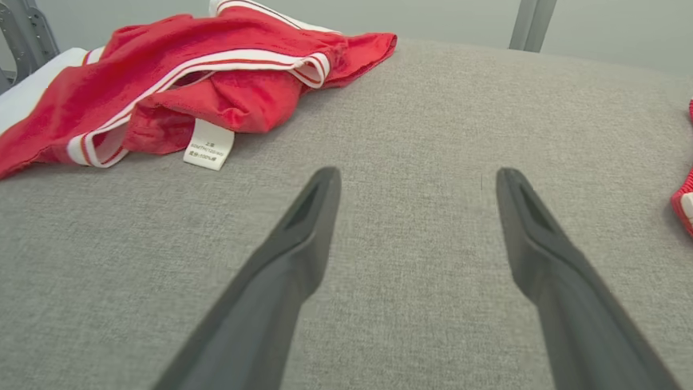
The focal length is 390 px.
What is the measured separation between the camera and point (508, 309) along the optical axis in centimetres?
19.0

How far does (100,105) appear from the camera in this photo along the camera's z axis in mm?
273

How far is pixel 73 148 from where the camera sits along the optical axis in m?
0.25

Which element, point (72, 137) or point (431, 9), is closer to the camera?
point (72, 137)

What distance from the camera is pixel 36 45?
864 mm

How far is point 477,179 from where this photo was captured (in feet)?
0.81

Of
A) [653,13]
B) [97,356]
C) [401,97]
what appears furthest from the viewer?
[653,13]

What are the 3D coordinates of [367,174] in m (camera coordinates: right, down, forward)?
(0.014, -0.013, 0.253)

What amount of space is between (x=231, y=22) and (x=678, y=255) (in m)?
0.32

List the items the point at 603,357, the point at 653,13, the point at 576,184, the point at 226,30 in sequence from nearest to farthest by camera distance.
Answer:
1. the point at 603,357
2. the point at 576,184
3. the point at 226,30
4. the point at 653,13

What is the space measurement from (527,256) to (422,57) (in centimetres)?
35.3

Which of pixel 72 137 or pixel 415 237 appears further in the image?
pixel 72 137

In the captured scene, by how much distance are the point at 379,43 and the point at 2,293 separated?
12.97 inches

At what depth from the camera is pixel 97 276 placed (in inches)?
8.31

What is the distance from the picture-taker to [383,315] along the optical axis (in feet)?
0.63

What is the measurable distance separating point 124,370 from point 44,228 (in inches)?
4.01

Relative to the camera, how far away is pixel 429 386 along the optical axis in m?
0.17

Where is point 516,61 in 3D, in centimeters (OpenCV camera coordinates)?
(18.6, -14.5, 39.6)

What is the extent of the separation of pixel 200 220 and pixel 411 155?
0.443 feet

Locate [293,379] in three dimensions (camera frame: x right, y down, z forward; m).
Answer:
(-0.022, 0.078, 0.177)

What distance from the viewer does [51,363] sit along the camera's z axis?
0.609 ft

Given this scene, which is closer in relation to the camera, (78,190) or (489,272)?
(489,272)

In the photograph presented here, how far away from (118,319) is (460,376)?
0.16 m
